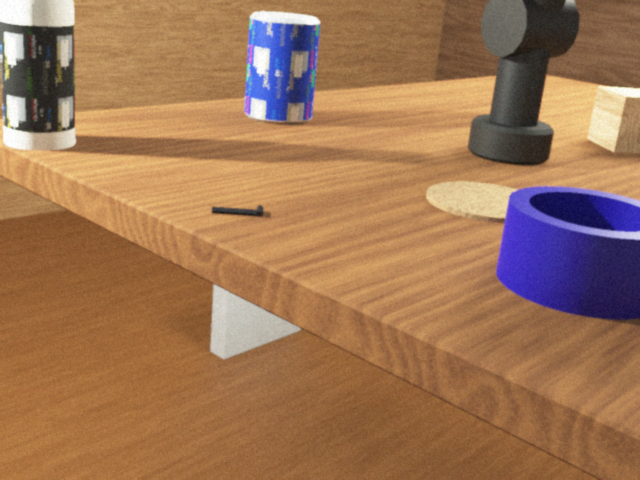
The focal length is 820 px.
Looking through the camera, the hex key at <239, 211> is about 57.2cm away.
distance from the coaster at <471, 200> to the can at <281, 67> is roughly 29.4cm
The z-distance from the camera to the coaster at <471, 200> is 64.7cm.
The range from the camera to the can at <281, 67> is 84.6cm.
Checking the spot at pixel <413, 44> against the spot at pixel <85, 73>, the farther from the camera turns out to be the spot at pixel <413, 44>.
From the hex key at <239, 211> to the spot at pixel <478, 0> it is 377.2cm.
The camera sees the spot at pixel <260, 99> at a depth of 86.2cm.
